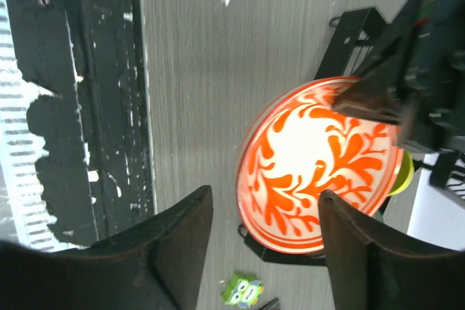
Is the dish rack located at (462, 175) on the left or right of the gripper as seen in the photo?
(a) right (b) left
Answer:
a
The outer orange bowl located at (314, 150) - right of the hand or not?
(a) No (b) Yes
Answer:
b
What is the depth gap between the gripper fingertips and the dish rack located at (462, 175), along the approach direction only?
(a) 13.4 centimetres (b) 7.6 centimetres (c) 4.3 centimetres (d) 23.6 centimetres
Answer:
b
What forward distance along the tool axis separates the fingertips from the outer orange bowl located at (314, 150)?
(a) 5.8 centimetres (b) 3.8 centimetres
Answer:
a
